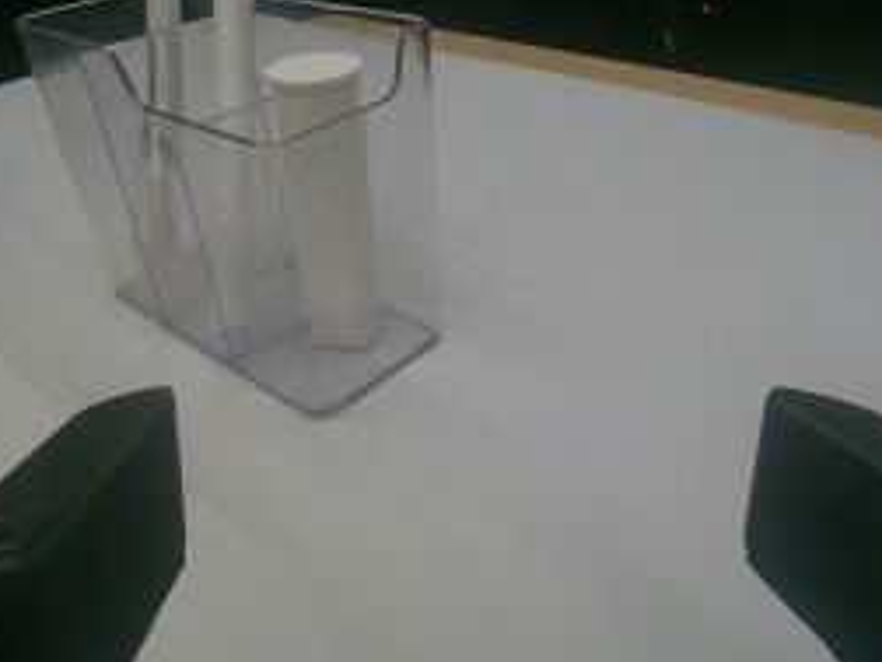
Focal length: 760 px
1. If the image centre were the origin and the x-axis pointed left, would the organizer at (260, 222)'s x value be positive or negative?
positive
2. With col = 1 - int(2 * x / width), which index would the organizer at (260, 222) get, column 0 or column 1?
column 1
